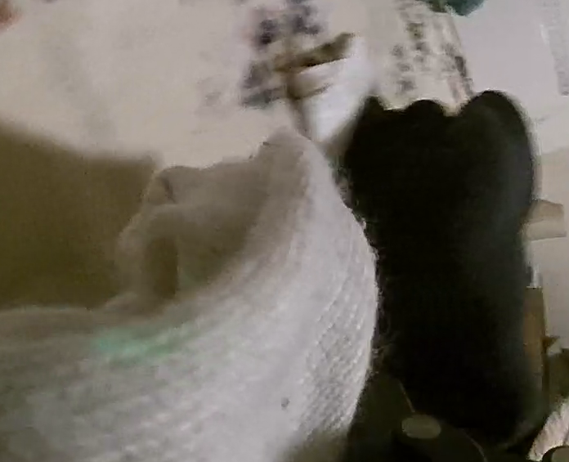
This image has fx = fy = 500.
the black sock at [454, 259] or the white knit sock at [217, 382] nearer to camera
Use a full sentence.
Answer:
Of the two, the black sock at [454, 259] and the white knit sock at [217, 382], the one nearest the camera is the white knit sock.
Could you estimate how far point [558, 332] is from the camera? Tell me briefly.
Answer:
Point [558, 332] has a depth from the camera of 82.5 inches.
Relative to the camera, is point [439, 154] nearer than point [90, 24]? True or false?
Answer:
false
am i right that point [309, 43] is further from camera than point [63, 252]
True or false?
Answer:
true
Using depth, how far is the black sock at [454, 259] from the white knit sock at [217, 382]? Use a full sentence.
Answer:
Taking depth into account, the black sock at [454, 259] and the white knit sock at [217, 382] are 13.2 inches apart.
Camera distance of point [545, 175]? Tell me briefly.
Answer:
The depth of point [545, 175] is 67.0 inches.
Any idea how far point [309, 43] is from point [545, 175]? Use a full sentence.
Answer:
Measured point to point, point [309, 43] and point [545, 175] are 63.1 inches apart.
